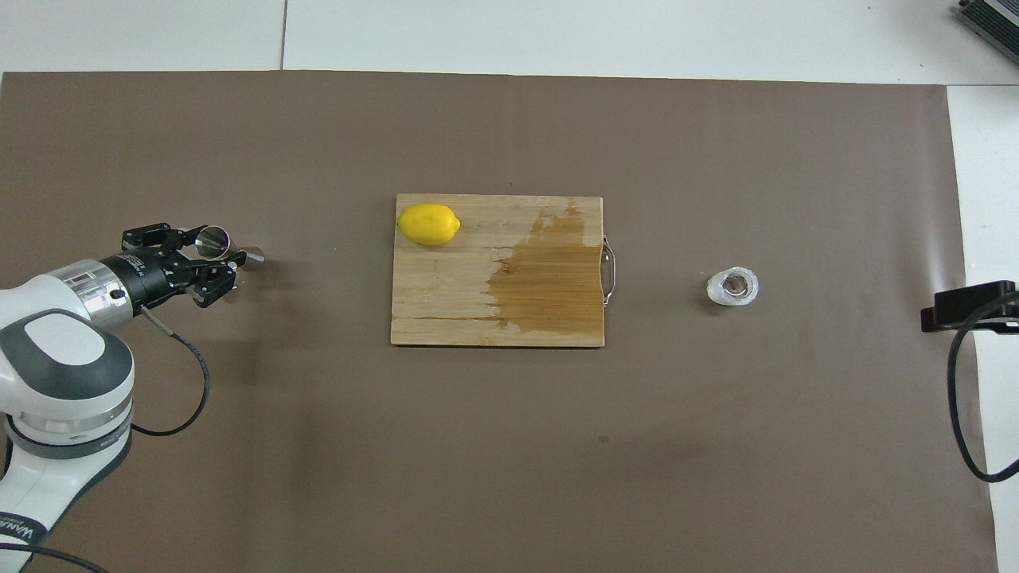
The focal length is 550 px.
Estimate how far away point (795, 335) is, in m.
0.877
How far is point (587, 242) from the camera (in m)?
0.874
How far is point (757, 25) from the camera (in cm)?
95.8
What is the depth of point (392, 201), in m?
0.896
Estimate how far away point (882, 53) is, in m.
0.944
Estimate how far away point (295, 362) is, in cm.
85.6
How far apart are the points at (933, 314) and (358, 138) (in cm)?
81.2
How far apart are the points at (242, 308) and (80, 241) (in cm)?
29.6
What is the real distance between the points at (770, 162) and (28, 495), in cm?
106.4
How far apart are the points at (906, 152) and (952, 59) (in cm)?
19.6
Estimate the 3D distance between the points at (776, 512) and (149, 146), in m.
1.169
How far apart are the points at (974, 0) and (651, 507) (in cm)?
102.8
